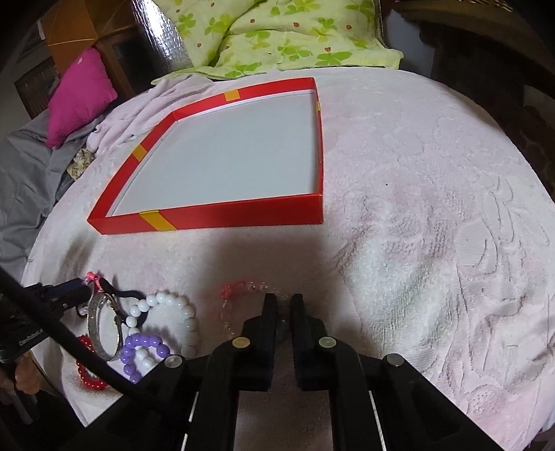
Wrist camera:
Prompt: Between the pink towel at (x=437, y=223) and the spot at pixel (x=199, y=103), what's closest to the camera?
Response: The pink towel at (x=437, y=223)

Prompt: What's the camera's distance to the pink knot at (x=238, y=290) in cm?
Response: Around 13.7 cm

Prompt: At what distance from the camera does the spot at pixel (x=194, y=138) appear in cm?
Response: Around 27.8 cm

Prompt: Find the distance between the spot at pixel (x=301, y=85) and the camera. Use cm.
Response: Around 29.2 cm

